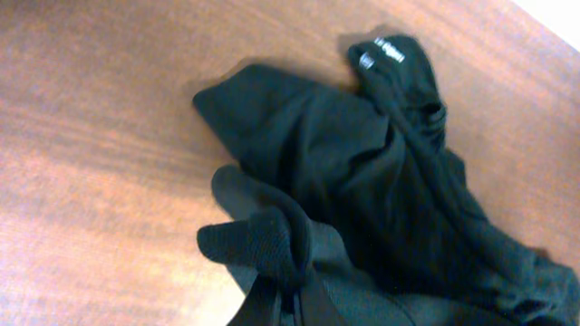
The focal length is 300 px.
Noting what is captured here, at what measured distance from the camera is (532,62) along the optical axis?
0.47 metres

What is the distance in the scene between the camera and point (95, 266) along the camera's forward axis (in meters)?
0.23

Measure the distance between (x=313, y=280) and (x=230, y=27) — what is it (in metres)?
0.28

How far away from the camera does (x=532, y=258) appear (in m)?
0.40

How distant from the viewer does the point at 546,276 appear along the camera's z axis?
16.16 inches

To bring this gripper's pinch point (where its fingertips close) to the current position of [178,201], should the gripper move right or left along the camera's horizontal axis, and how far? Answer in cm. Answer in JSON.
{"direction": "left", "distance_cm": 9.8}

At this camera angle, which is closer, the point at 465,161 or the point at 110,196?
the point at 110,196

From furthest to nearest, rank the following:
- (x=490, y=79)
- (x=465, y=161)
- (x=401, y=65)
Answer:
(x=490, y=79) → (x=465, y=161) → (x=401, y=65)

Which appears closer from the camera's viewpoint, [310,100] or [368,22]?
[310,100]

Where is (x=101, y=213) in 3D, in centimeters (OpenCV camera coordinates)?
(-15.3, 4.0, 23.6)

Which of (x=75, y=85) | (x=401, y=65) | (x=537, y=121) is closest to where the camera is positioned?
(x=75, y=85)

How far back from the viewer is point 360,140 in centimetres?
29.8

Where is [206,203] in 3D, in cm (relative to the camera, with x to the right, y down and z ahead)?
(-7.7, 3.6, 26.7)

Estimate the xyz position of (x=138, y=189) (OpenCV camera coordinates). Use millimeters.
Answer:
(-129, 22, 247)

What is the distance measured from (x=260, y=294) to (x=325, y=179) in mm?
233

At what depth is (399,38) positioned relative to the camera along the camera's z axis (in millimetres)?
345

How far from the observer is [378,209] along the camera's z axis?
1.034 feet

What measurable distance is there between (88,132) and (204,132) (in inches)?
3.60

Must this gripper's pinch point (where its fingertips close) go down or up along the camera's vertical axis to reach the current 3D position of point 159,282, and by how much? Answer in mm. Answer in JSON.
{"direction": "down", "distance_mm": 68}

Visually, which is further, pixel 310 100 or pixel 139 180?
pixel 310 100

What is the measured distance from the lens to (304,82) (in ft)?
0.95

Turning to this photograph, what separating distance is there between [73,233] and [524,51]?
641 millimetres

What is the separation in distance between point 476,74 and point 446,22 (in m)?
0.09

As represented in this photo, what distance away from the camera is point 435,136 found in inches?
13.52

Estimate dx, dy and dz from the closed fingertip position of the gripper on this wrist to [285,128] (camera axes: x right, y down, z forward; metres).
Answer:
(-0.005, -0.067, 0.184)

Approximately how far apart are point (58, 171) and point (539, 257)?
0.58m

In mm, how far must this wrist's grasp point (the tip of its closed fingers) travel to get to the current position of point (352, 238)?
234
